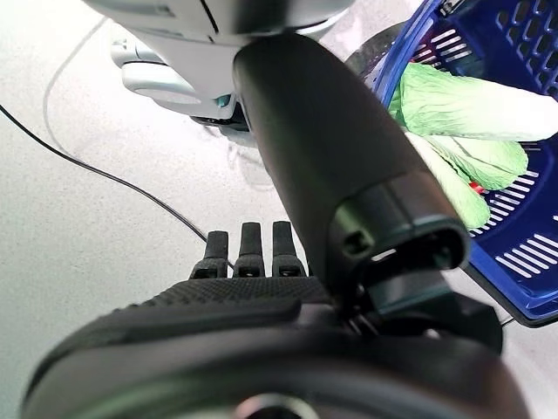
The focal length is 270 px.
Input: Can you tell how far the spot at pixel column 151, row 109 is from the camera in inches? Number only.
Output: 22
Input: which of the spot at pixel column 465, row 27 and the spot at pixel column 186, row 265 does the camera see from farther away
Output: spot at pixel column 186, row 265
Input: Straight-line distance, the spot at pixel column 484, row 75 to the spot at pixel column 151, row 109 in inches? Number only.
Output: 25
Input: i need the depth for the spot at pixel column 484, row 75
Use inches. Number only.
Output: 17
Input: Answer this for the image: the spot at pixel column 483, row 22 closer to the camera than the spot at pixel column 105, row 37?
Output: yes
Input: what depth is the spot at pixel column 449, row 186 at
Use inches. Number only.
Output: 18
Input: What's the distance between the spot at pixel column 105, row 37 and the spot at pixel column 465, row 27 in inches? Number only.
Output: 25
